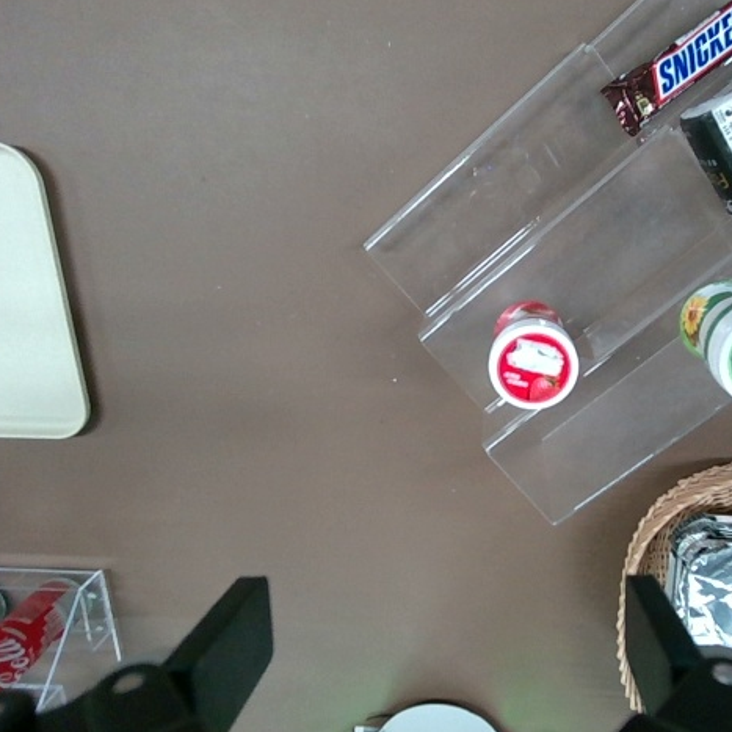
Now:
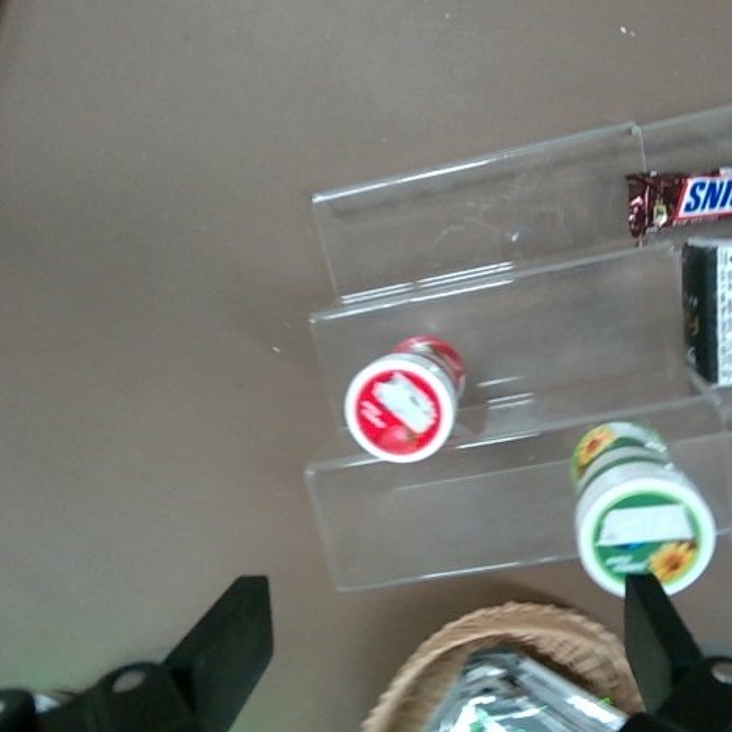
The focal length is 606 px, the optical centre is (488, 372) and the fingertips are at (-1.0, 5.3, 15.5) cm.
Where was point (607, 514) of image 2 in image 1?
out of view
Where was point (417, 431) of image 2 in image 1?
[555, 375]
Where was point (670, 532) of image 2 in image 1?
out of view
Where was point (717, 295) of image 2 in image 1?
[729, 148]
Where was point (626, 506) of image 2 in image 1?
out of view
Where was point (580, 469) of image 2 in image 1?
[692, 338]
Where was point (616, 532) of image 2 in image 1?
out of view
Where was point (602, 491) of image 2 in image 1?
[721, 342]
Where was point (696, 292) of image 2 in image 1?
[711, 154]
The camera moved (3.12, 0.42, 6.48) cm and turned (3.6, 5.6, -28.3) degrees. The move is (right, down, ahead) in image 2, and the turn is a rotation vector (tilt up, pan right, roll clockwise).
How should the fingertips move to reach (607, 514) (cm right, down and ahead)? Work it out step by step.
Same point in image 1: out of view, so can't triangulate
Depth ≈ 24.5 cm
Right of the camera = (x − centre x) × depth ÷ focal length = (607 − 488) × 24.5 ÷ 606 = 4.8 cm
Down from the camera = (y − centre y) × depth ÷ focal length = (514 − 372) × 24.5 ÷ 606 = 5.7 cm
From the fingertips = (right, down, depth) − fingertips = (4.8, 5.7, 24.5) − (-1.0, 5.3, 15.5) = (5.8, 0.4, 9.0) cm
Between the fingers? no
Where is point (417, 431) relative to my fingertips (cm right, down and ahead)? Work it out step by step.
Same point in image 1: (555, 375)
Lens distortion: small
Without the rotation = (555, 375) rotated by (-3.6, -5.6, 28.3) degrees = (479, 429)
Parallax in x = 479 − 417 = 62 px
Pixels from centre = 479 − 488 = -9 px
Depth = (focal length × move right − pixels from centre × move ahead) ÷ parallax = (606 × 3.12 − (-9) × 6.48) ÷ 62 = (1890.72 − (-58.32)) ÷ 62 = 1949.04 ÷ 62 = 31.4 cm
Right of the camera = (x − centre x) × depth ÷ focal length = (417 − 488) × 31.4 ÷ 606 = -3.7 cm
Down from the camera = (y − centre y) × depth ÷ focal length = (431 − 372) × 31.4 ÷ 606 = 3.1 cm
From the fingertips = (right, down, depth) − fingertips = (-3.7, 3.1, 31.4) − (-1.0, 5.3, 15.5) = (-2.7, -2.2, 15.9) cm
Between the fingers? no
